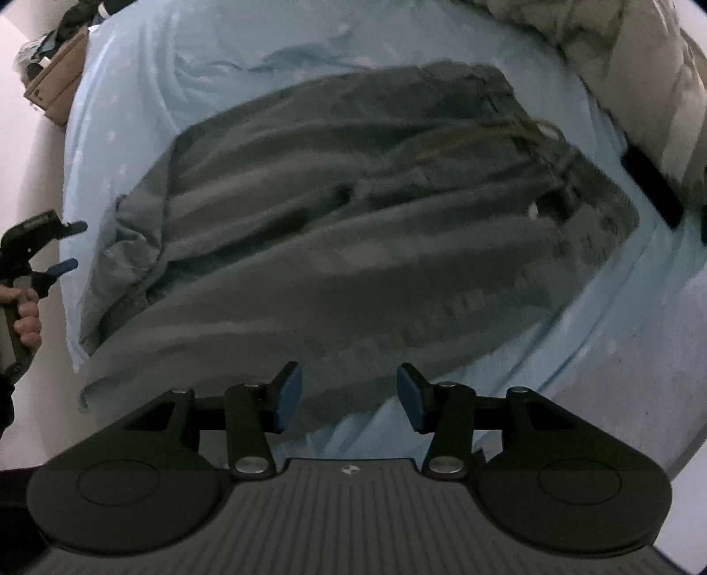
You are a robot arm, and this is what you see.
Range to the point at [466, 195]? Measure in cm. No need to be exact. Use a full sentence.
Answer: The point at [466, 195] appears at a camera distance of 32 cm.
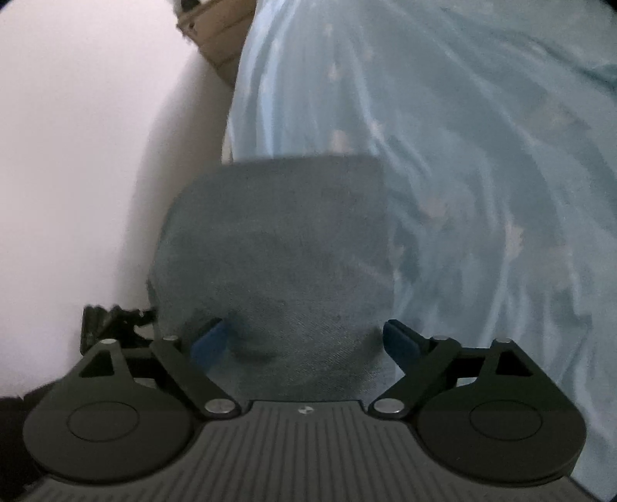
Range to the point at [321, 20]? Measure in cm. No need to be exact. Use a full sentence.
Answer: The point at [321, 20] appears at a camera distance of 40 cm.
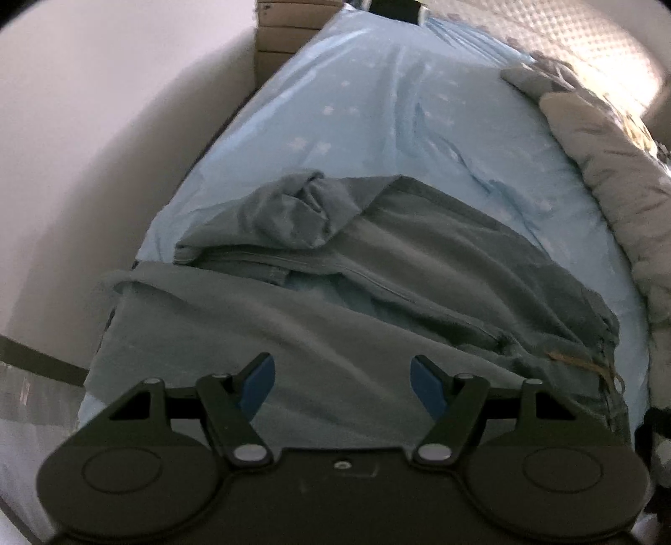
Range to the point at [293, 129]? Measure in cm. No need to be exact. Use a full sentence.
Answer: The point at [293, 129] appears at a camera distance of 54 cm.
